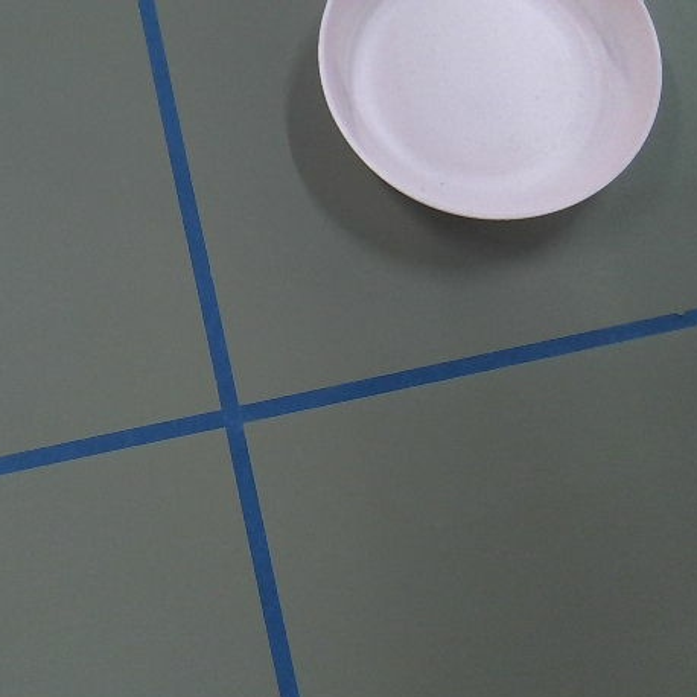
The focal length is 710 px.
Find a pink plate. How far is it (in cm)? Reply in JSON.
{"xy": [502, 110], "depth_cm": 42.6}
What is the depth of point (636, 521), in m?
0.397
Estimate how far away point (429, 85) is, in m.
0.427
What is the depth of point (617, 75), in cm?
42.2
